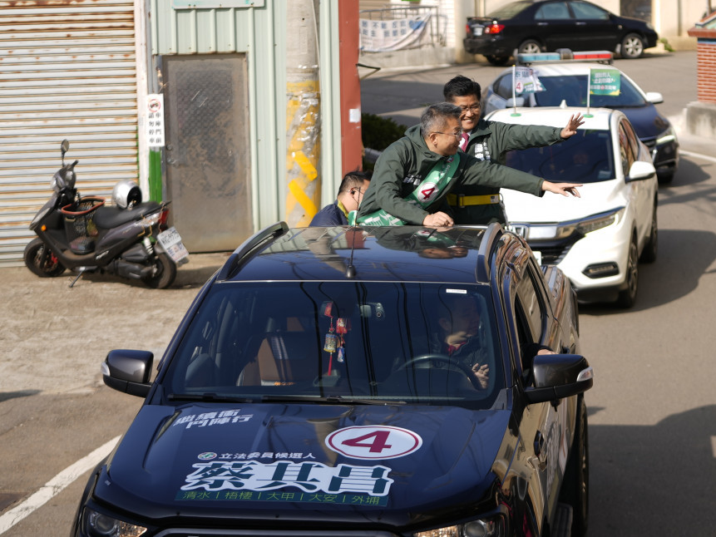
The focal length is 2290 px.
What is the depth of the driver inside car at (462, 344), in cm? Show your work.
Edge pixels: (465, 290), (470, 379)
Physical size ≈ 35.7 cm
Size in the image = √((470 − 465)² + (379 − 290)²) = 89 px
Depth = focal length × physical size ÷ size in the image = 2290 × 35.7 ÷ 89 = 918.6 cm
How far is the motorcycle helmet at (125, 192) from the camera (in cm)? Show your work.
Edge pixels: (112, 194), (142, 194)
Physical size ≈ 28.9 cm
Size in the image = 142 − 112 = 30 px
Depth = focal length × physical size ÷ size in the image = 2290 × 28.9 ÷ 30 = 2206.0 cm
